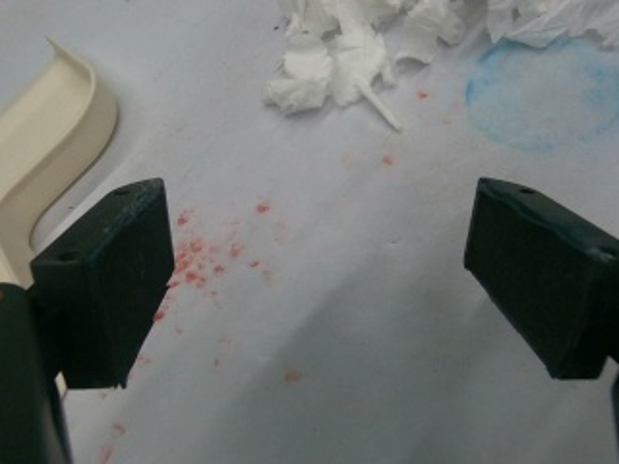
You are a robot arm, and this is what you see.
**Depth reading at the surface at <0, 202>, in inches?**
6.4 inches

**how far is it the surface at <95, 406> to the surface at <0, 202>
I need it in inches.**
3.6 inches

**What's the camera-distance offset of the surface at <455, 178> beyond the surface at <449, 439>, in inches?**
1.2 inches

